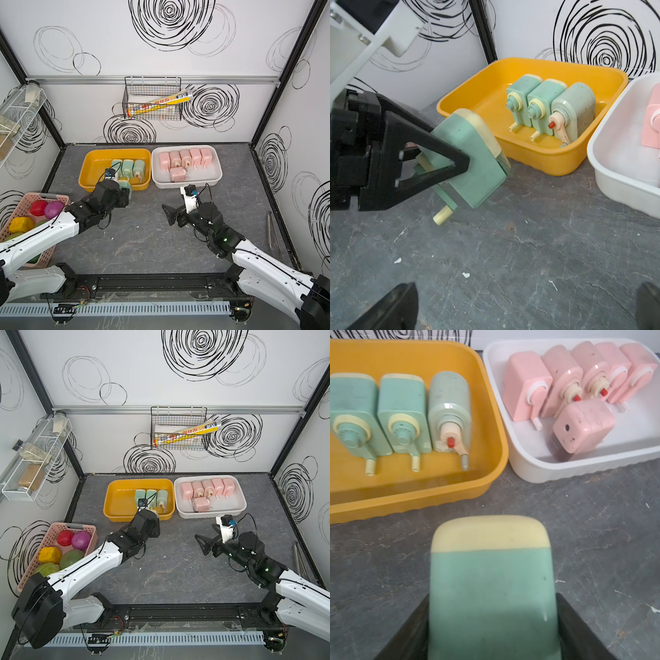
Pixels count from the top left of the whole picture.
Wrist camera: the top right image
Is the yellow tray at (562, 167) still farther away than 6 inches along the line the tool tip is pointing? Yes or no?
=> yes
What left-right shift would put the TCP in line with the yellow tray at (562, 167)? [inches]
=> 2.1 inches to the right
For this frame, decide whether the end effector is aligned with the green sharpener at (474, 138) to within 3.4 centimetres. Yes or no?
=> no
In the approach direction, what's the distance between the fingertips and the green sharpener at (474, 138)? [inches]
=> ~5.7 inches
